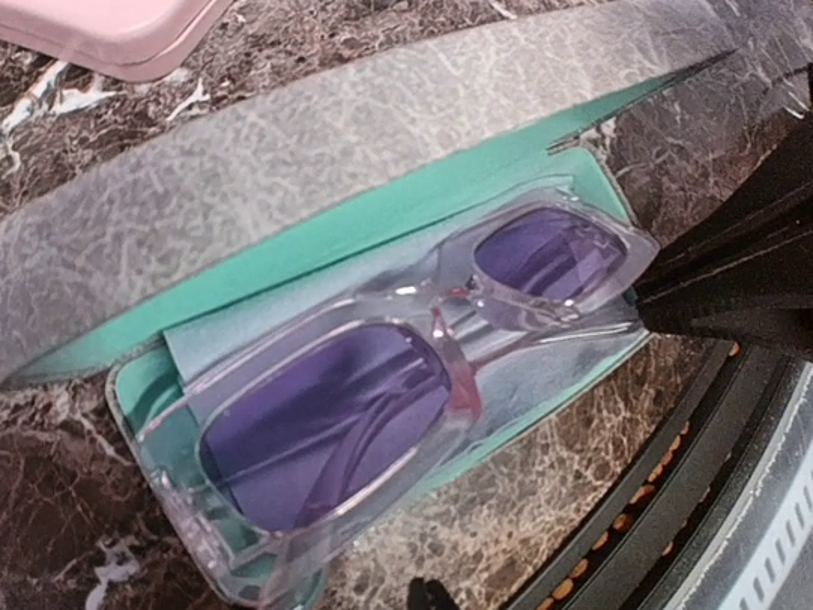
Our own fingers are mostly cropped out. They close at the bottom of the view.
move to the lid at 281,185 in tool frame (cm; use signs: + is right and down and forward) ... (-0.8, -7.9, -0.6)
